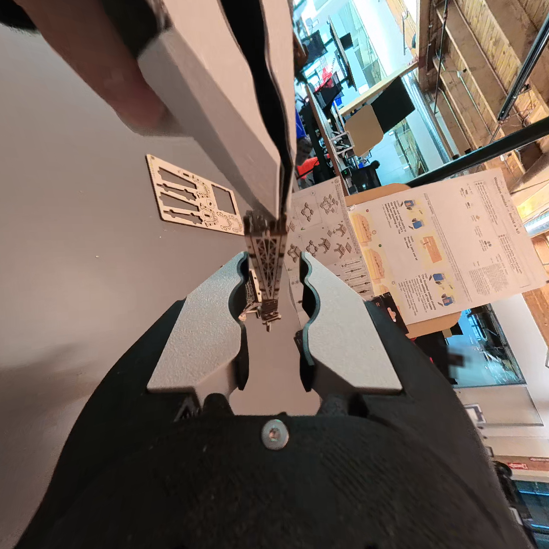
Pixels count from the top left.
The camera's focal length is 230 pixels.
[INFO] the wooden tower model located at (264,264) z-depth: 4.6 in
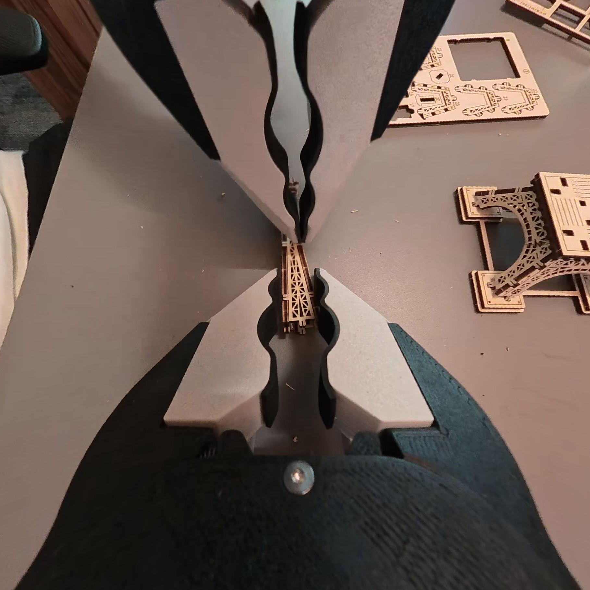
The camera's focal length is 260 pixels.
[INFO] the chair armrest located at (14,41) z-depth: 10.8 in
